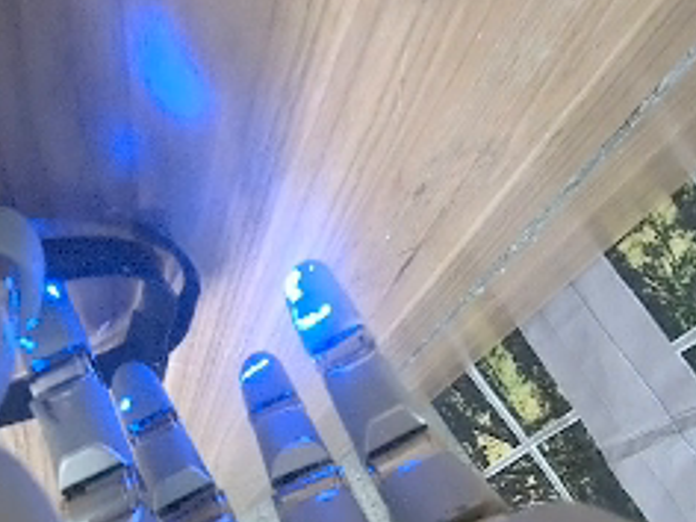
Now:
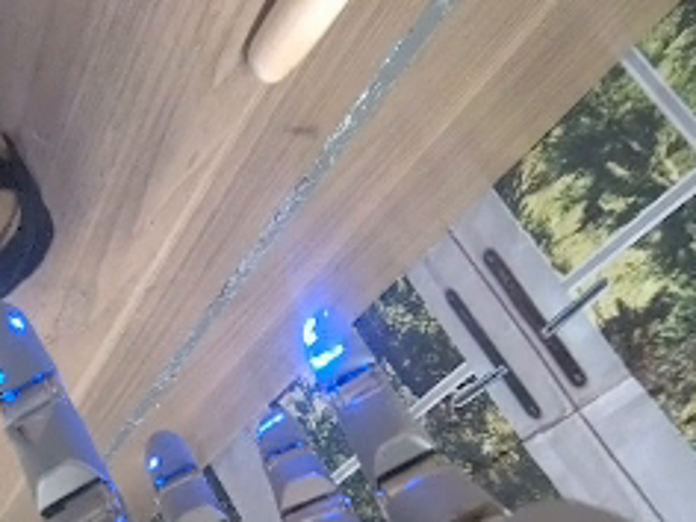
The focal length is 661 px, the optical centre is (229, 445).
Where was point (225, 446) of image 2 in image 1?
[579, 361]
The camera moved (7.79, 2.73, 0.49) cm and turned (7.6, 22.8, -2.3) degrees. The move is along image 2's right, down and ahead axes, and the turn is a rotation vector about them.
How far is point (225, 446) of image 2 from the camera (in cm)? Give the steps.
Same point in image 1: (579, 361)
Lens distortion: small
Without the rotation = (579, 361) rotated by (-7.6, -22.8, 2.3) degrees = (288, 462)
Disparity in x = 288 - 225 = 63 px
Pixels from centre = 288 - 229 = 59 px
Depth = (focal length * move right - pixels from centre * move ahead) / disparity = (661 * 7.79 - 59 * 0.49) / 63 = (5149.19 - 28.91) / 63 = 5120.28 / 63 = 81.3 cm
